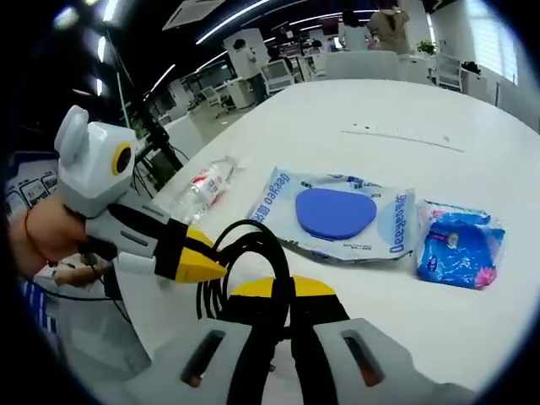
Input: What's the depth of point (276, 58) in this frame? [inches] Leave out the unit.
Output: 89.1
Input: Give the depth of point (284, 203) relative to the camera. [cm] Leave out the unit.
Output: 25.7
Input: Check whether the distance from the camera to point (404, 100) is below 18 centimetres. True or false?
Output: False
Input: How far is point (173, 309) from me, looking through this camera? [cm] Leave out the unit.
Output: 19.0
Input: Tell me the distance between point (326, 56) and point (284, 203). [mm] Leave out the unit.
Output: 1042
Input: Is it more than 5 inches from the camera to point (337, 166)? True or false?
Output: True
